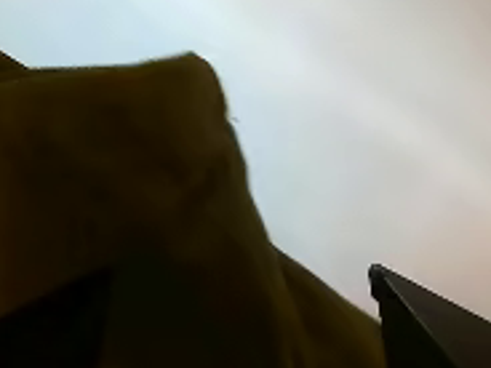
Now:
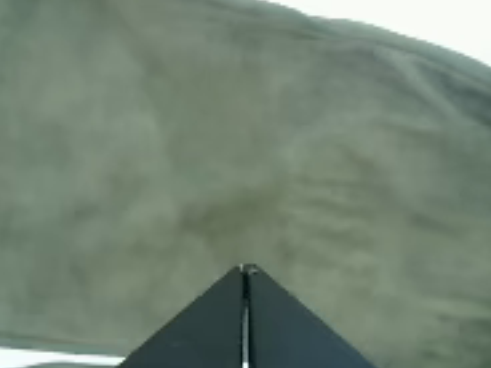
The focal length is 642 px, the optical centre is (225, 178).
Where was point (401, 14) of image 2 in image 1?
out of view
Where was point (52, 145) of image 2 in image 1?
out of view
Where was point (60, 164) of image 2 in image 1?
out of view
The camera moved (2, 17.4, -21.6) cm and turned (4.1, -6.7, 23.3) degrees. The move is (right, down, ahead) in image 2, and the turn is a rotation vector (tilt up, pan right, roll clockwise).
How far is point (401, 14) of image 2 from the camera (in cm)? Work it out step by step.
Match in image 1: out of view, so can't triangulate
Estimated depth ≈ 40.8 cm
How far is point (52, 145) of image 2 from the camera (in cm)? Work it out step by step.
Match in image 1: out of view, so can't triangulate
Estimated depth ≈ 38.4 cm
